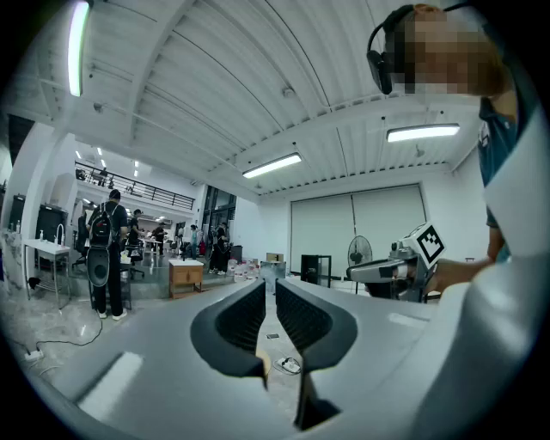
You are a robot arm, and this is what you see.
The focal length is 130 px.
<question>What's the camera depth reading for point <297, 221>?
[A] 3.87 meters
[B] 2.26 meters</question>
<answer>A</answer>
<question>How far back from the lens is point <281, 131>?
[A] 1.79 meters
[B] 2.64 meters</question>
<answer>A</answer>
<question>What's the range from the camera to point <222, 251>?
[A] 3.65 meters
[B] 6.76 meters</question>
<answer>A</answer>
